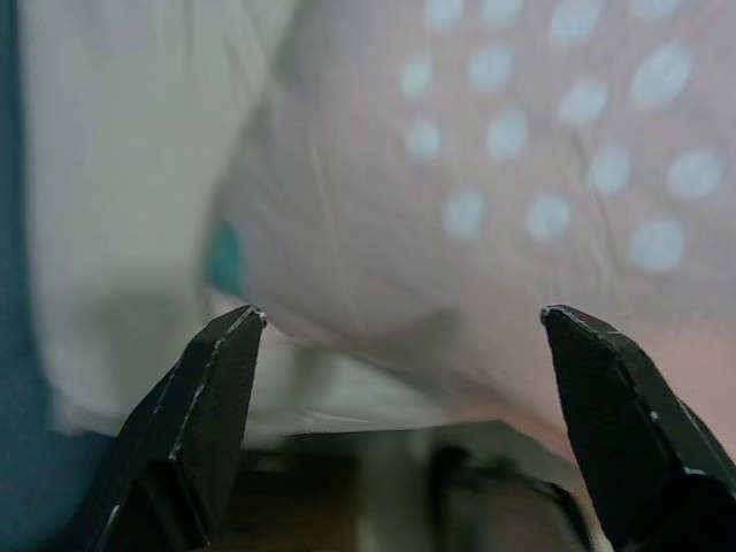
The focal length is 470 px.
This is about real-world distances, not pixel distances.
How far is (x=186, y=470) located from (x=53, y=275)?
0.30 m

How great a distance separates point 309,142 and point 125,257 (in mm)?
143

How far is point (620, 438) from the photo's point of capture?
7.9 cm

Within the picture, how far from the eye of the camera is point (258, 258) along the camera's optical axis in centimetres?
26.5

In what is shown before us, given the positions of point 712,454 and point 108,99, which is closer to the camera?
point 712,454

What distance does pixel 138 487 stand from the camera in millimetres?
65

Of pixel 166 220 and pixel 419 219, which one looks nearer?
pixel 419 219

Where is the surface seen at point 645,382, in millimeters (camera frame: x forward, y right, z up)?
(79, 47, -18)

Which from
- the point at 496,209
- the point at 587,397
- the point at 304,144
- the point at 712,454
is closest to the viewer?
the point at 712,454

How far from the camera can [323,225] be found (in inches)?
9.64

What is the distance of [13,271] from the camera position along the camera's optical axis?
0.974 ft

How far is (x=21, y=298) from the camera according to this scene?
300 mm

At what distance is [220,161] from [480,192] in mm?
173

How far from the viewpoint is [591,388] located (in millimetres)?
90

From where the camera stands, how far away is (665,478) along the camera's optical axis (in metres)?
0.07

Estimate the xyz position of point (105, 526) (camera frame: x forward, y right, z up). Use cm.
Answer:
(6.0, -3.4, -3.3)

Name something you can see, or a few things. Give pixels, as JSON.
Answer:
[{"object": "pillow", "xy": [518, 196]}]

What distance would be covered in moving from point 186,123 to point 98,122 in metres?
0.07
